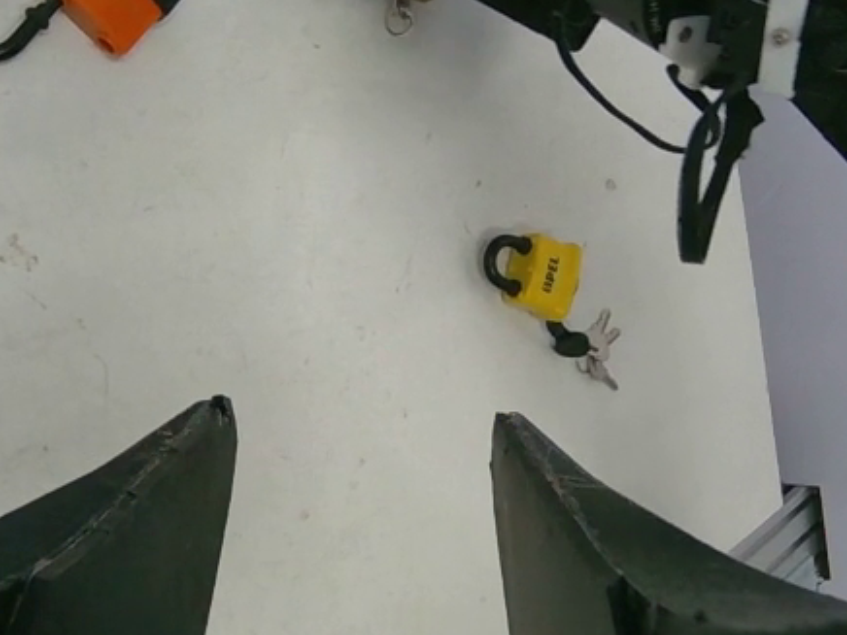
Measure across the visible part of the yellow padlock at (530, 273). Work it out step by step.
Real span ≈ 4.4 cm
Opposite edges: (520, 304), (543, 234)
Span in the image = √((543 - 520)² + (304 - 234)²) = 74 px
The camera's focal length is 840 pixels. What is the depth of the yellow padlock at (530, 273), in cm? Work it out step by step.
Depth = focal length · real span / span in the image = 840 · 4.4 / 74 = 49.9 cm
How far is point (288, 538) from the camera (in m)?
0.42
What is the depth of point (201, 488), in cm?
12.6
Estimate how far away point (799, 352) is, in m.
0.75
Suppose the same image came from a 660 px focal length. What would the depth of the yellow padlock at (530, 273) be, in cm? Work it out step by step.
Depth = focal length · real span / span in the image = 660 · 4.4 / 74 = 39.2 cm
